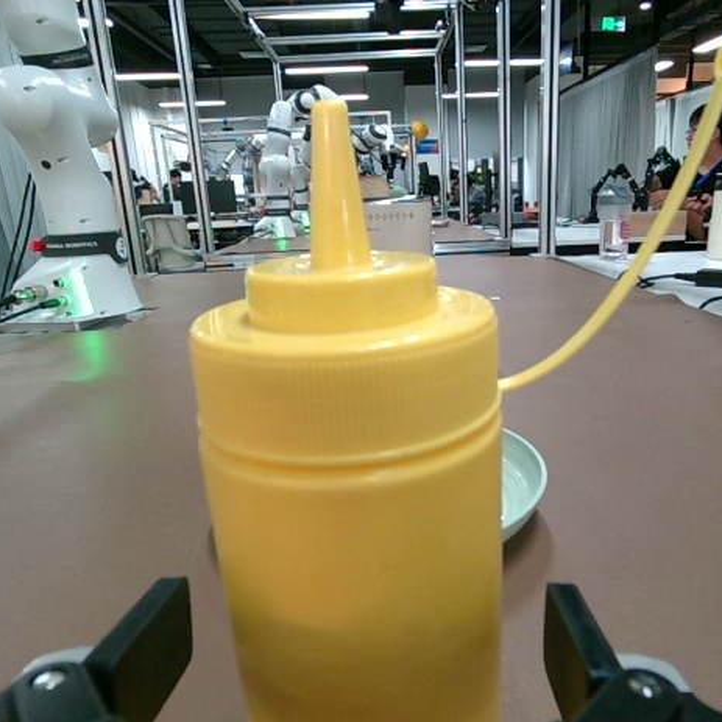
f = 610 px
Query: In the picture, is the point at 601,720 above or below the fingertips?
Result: Below
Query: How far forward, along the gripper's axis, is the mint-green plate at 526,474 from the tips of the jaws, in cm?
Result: 21.0 cm
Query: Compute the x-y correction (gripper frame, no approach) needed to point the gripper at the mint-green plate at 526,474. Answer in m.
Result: Right 0.083 m / down 0.026 m
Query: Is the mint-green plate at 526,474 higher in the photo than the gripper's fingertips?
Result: Yes
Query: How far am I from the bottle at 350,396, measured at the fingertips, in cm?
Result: 8.8 cm
